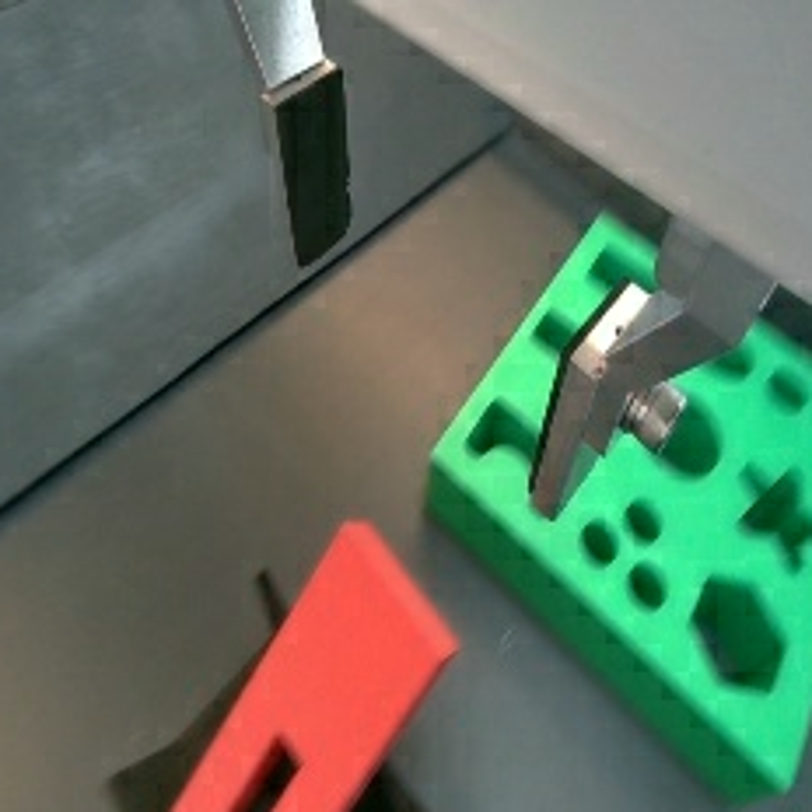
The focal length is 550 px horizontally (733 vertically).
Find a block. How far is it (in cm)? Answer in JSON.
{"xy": [705, 579], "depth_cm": 31.8}
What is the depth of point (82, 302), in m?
0.371
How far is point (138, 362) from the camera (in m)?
0.390
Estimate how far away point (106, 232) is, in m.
0.377
